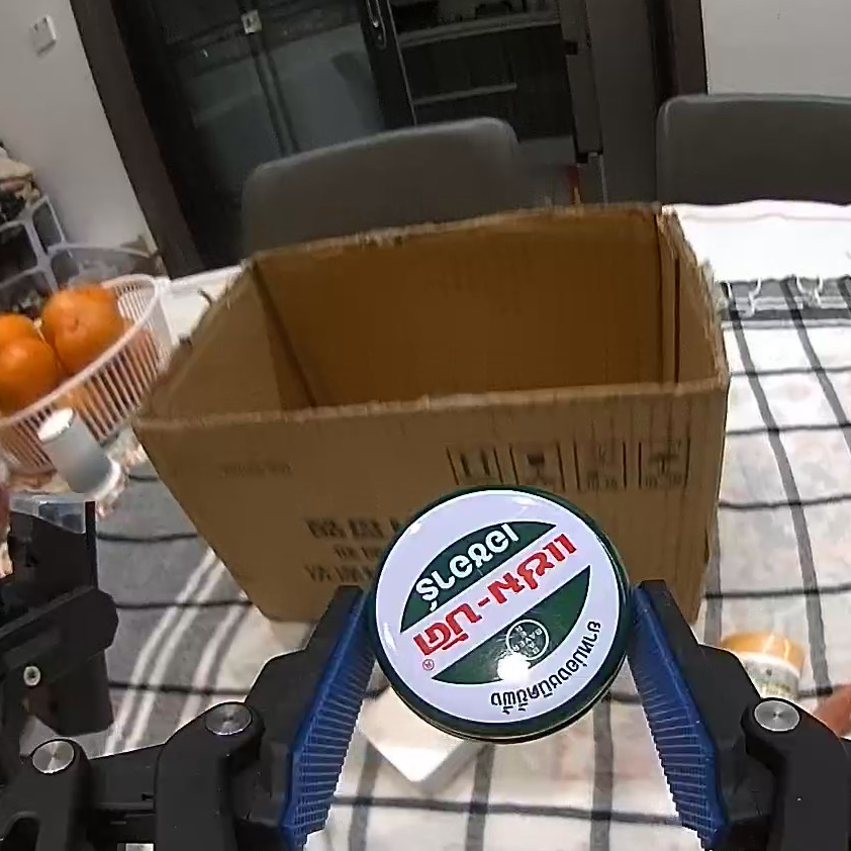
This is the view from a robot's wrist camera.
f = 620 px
In the real world, how wide is the white label at (496,591)? [centimeters] Answer in JSON. -> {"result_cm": 4.1}
Quick one: depth of the cardboard box? [centimeters] Answer in JSON. -> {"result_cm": 37.3}
I want to know how far the white label at (496,591) is from the camera. [centimeters] Answer in JSON. -> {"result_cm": 9.7}
